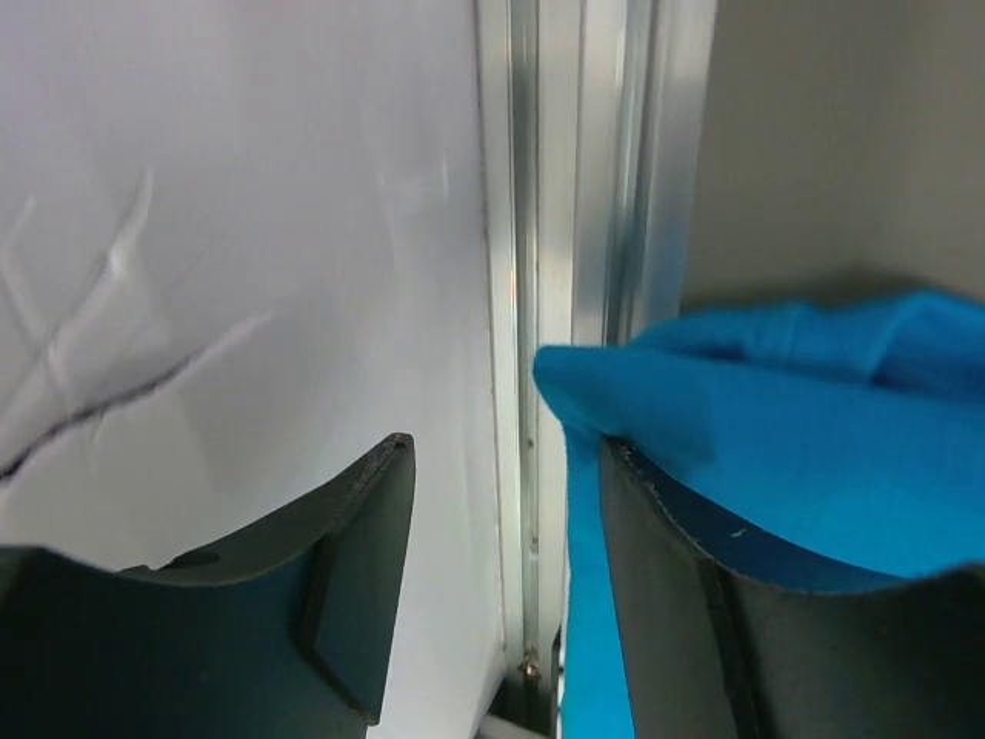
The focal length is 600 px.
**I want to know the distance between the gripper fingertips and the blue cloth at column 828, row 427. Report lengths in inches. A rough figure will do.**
3 in

